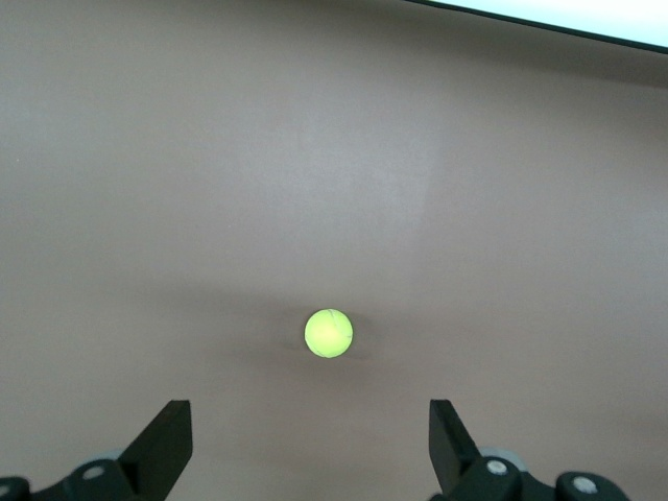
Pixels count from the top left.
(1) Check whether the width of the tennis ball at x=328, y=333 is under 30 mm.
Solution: No.
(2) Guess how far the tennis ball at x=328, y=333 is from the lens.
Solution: 53.9 cm.
